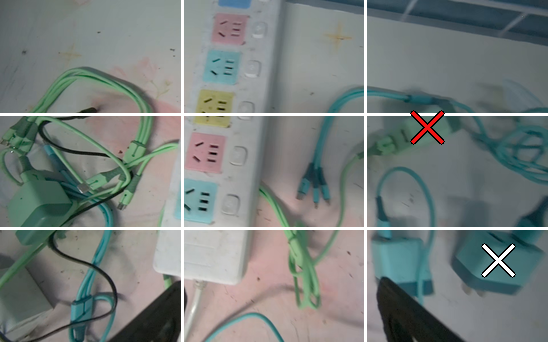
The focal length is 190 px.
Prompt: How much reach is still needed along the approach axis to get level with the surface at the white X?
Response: About 1.9 inches.

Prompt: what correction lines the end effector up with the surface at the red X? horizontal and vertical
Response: Right by 5.2 inches, up by 1.9 inches.

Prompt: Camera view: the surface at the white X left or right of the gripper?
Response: Right.

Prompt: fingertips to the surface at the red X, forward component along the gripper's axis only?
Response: About 4.3 inches.

